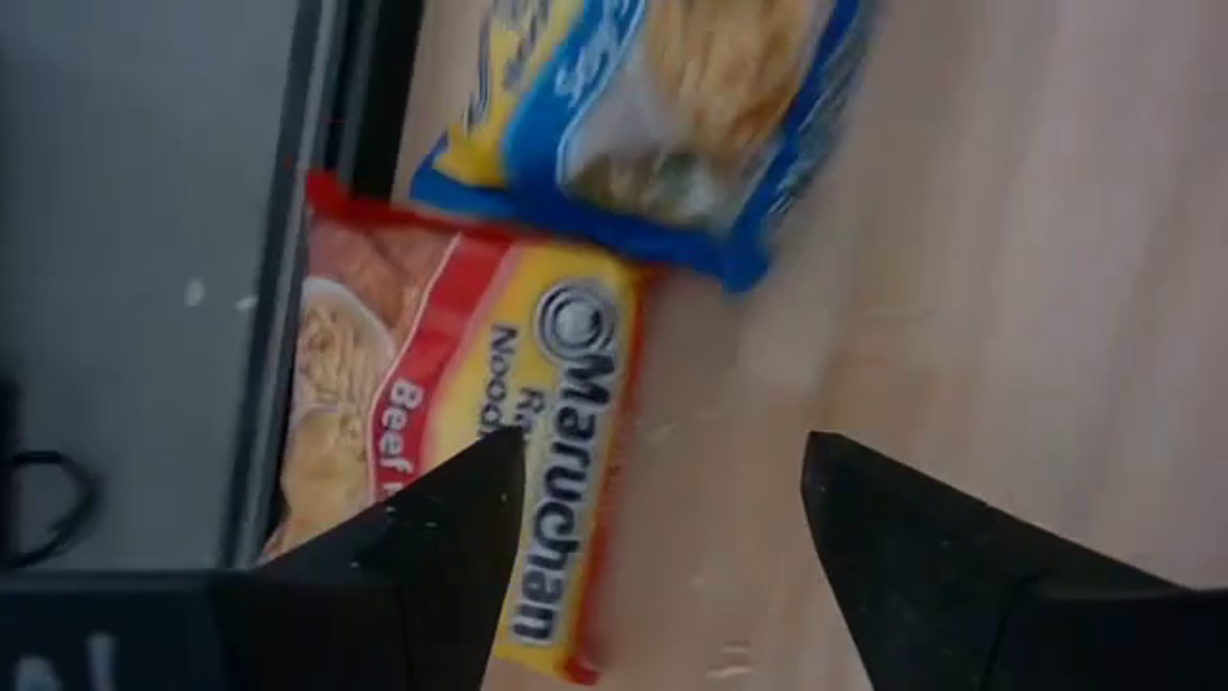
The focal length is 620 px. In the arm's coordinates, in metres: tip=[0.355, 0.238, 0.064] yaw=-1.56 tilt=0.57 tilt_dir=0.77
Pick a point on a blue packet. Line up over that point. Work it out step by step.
Blue packet: pixel (653, 116)
Going straight down, the gripper lands at: (759, 432)
Error right in the image ≈ -0.014 m
Error up in the image ≈ 0.075 m
Image right, in the arm's axes = (cos(yaw), sin(yaw)) = (cos(-1.56), sin(-1.56)) = (0.011, -1.000)
Image up, in the arm's axes = (-sin(yaw), cos(yaw)) = (1.000, 0.011)
Move = error right × image right + error up × image up = -0.014 × (0.011, -1.000) + 0.075 × (1.000, 0.011) = (0.075, 0.015) m
Goal = tip + move = (0.355, 0.238) + (0.075, 0.015) = (0.430, 0.253) m
Length of the move = √(0.075² + 0.015²) = 0.076 m
Lined up before moving (within 0.02 m)? 0.076 ≥ 0.02, so no
